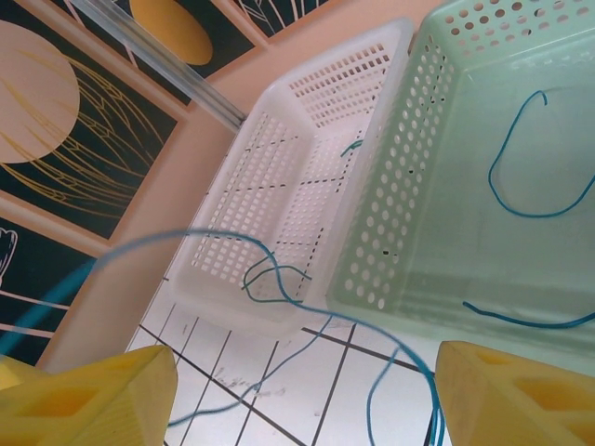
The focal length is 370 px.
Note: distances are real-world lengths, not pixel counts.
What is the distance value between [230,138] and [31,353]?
61.6cm

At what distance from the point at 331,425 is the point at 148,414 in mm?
293

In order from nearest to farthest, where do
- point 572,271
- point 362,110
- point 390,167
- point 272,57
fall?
1. point 572,271
2. point 390,167
3. point 362,110
4. point 272,57

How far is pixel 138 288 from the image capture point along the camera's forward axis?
791mm

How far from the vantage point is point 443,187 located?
36.9 cm

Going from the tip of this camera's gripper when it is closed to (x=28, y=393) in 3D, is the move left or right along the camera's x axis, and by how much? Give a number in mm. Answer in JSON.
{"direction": "left", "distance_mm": 52}

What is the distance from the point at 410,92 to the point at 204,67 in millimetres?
581

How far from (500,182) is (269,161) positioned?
1.060 ft

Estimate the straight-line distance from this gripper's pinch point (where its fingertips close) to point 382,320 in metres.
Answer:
0.168

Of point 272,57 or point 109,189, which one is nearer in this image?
point 272,57

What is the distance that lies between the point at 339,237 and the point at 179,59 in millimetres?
697

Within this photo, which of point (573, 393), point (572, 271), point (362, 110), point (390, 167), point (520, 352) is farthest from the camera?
point (362, 110)

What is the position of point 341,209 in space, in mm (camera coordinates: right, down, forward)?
(38, -15, 313)

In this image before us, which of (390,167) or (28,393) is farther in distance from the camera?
(390,167)

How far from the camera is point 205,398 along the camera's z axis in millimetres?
468

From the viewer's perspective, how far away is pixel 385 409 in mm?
302

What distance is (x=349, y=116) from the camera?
1.730 feet

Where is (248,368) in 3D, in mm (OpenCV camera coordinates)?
(-58, 170, 440)

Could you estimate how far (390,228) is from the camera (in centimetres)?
34.2

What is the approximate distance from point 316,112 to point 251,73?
0.881 feet

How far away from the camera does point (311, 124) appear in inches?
22.68

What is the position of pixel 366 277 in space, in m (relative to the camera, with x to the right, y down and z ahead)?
(0.060, 0.044, 0.319)

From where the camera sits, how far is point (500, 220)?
30.9cm

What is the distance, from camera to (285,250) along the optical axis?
498 millimetres

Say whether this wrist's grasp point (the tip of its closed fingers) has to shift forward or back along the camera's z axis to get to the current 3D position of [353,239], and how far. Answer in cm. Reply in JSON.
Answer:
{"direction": "forward", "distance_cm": 21.9}

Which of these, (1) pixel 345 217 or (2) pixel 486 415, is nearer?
(2) pixel 486 415

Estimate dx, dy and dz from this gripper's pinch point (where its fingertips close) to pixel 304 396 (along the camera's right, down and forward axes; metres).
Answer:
(0.005, 0.135, 0.272)
